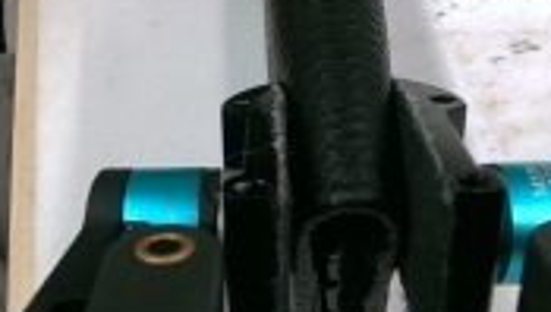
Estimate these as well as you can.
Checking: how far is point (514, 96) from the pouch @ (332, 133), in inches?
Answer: 4.3 in.
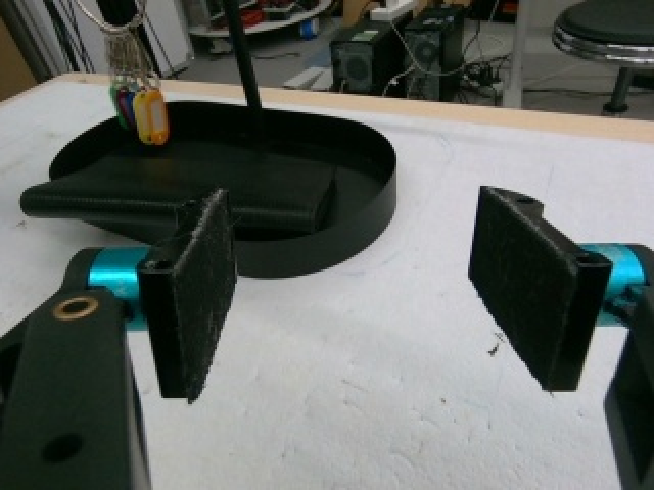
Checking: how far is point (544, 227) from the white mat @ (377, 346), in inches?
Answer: 5.7 in.
